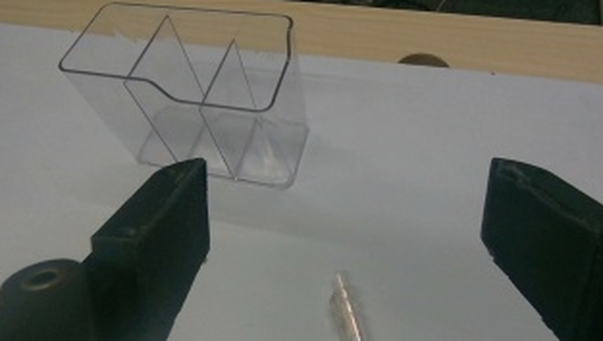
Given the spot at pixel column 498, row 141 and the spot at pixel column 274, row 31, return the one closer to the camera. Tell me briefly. the spot at pixel column 274, row 31
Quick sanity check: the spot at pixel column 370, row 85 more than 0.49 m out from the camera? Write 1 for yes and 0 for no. 0
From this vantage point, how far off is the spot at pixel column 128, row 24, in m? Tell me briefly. 0.267 m from the camera.
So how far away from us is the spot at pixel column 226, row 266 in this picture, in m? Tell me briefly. About 0.273 m from the camera.
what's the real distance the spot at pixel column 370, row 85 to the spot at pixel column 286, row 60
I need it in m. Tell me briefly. I get 0.118 m.
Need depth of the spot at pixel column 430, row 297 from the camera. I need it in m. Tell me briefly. I'd say 0.246 m.
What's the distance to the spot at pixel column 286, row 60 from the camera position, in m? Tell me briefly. Depth: 0.239 m.
